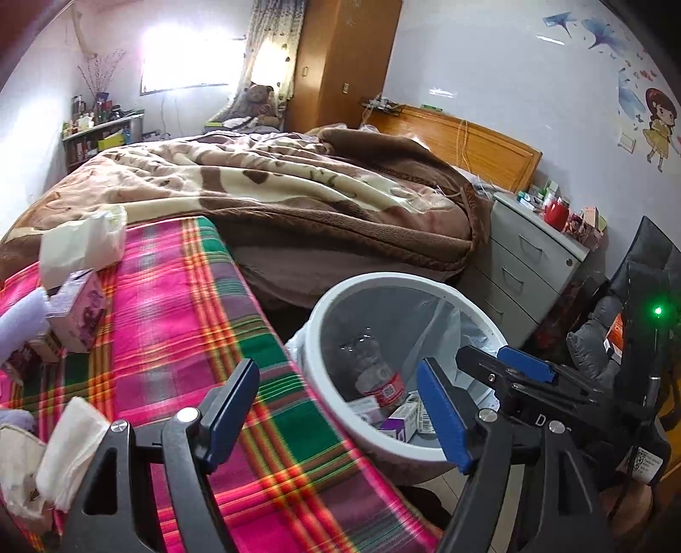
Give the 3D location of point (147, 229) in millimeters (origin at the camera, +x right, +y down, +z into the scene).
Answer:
(-296, -102, 324)

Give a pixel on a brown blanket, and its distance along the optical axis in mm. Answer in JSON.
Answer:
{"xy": [273, 183], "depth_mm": 626}

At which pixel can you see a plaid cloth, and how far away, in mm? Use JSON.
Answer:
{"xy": [179, 323], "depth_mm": 219}

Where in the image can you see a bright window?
[192,55]

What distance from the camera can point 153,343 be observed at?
7.70 inches

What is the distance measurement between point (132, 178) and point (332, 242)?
0.707 m

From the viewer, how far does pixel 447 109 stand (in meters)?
1.248

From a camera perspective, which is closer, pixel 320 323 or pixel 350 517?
pixel 350 517

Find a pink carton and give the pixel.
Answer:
[81, 311]

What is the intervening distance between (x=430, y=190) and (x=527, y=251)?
41.2 centimetres

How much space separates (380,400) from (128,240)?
42.4 cm

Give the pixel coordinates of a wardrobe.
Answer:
(341, 60)

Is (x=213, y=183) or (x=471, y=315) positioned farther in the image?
(x=213, y=183)

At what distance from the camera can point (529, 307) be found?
2.427 feet

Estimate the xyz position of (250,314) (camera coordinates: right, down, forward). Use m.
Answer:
(-0.084, 0.021, 0.248)

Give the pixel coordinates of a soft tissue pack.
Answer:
(85, 245)

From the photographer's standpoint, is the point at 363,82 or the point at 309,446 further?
the point at 363,82

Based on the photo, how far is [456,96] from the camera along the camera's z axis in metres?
1.158

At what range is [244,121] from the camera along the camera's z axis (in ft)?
5.935

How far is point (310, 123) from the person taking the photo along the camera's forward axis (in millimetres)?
1749

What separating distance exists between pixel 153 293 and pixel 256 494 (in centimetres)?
22.6

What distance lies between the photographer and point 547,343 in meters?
0.815

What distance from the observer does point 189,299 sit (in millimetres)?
244
